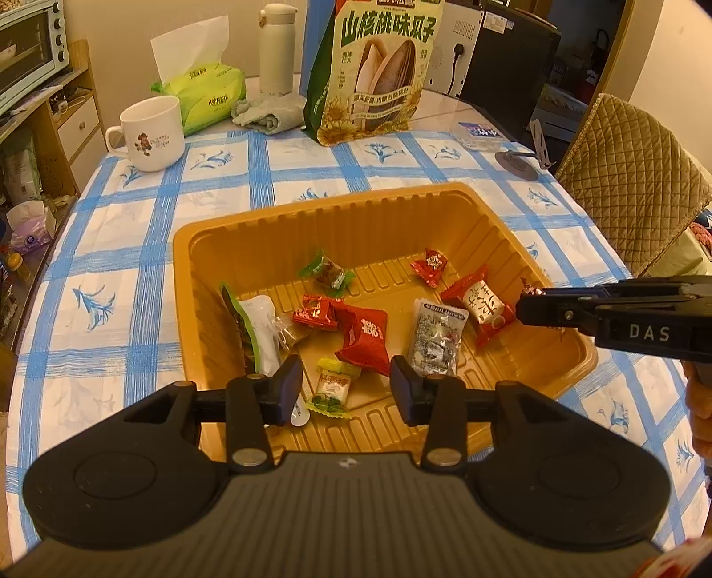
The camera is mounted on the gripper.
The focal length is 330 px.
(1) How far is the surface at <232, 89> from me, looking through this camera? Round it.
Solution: roughly 45 centimetres
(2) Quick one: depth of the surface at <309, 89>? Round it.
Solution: roughly 40 centimetres
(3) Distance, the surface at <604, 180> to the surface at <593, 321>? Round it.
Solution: roughly 87 centimetres
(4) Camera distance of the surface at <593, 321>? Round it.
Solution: roughly 13 centimetres
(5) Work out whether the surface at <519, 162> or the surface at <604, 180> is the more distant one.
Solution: the surface at <604, 180>
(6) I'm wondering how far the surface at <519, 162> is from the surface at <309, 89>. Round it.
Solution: roughly 39 centimetres
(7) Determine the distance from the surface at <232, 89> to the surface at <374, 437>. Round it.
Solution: roughly 52 centimetres
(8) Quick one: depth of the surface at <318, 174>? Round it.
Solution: roughly 40 centimetres
